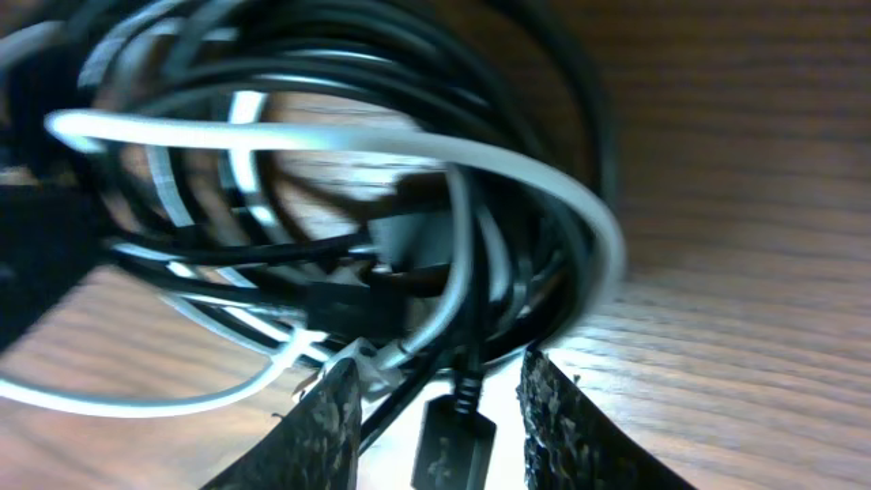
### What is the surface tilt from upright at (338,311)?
~70°

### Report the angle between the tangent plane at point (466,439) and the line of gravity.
~48°

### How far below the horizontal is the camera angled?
~60°

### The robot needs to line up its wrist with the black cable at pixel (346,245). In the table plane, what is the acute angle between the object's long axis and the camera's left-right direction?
~2°

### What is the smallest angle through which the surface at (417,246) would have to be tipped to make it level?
~15°

